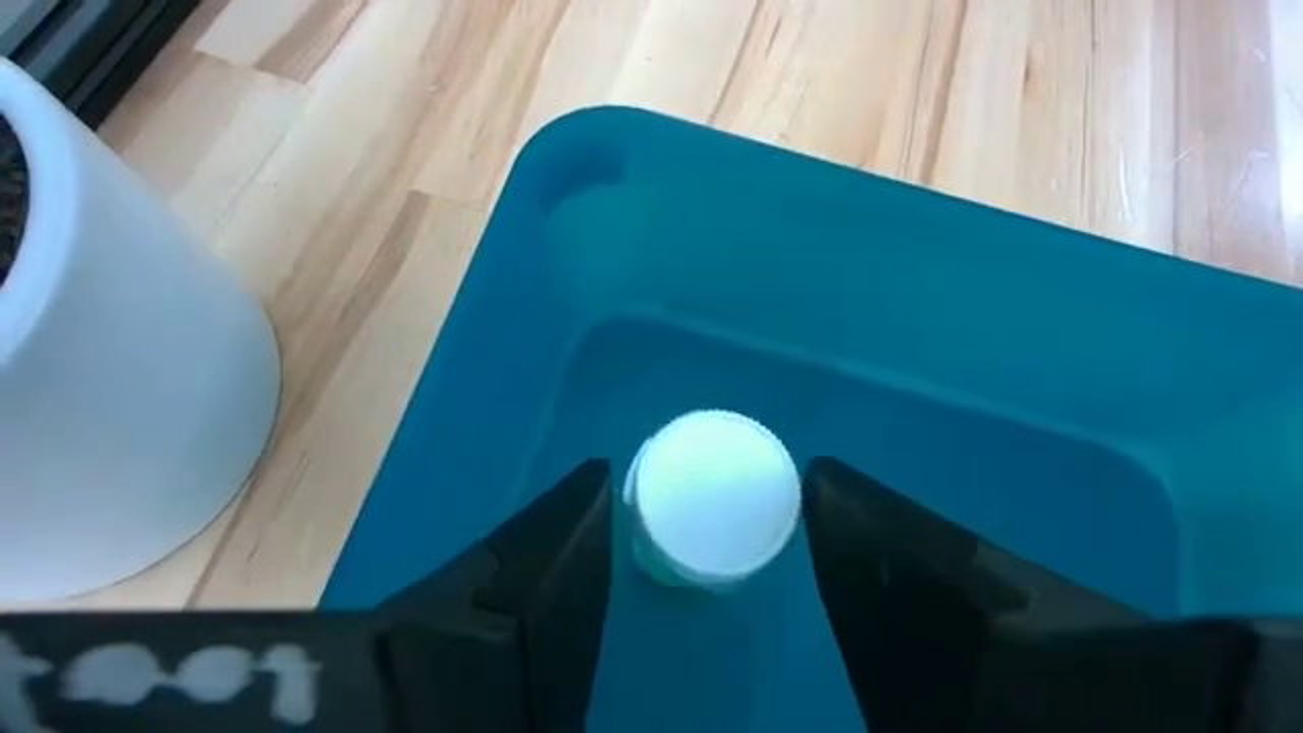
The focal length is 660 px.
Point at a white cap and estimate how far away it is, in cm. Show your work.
Pixel: (709, 495)
Edges: (711, 410), (711, 589)
Size in the image = 589 - 410 = 179 px
Real size ~ 2.8 cm
Distance = focal length * real size / size in the image = 660 * 2.8 / 179 = 10.3 cm
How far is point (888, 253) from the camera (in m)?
0.14
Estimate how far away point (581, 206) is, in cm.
13.9
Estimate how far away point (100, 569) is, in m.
0.14
